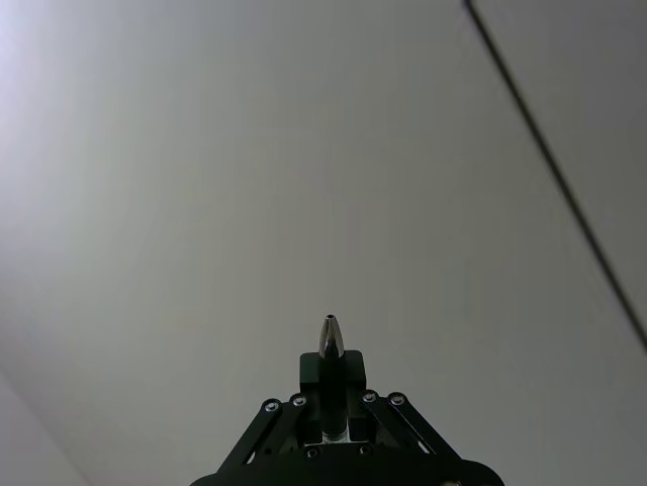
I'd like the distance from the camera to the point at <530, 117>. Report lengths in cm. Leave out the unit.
23.1
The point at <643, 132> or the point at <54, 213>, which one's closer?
point at <643, 132>
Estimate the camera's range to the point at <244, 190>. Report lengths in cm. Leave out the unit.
34.9
